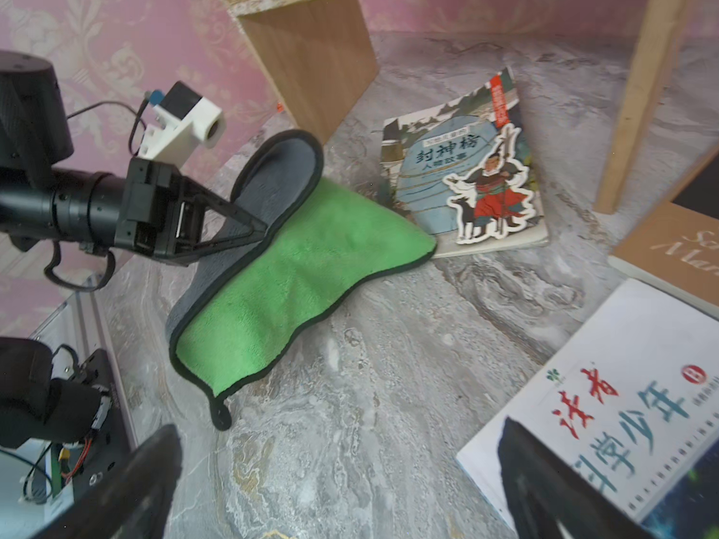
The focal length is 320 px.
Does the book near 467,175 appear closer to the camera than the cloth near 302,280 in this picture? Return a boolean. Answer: False
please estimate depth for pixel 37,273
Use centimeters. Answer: 53.3cm or so.
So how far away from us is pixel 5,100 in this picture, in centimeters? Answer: Maybe 18.4cm.
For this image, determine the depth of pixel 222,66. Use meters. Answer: About 0.607m.
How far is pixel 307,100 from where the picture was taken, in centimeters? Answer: 47.0cm from the camera.
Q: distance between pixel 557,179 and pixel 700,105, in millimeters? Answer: Approximately 137mm.
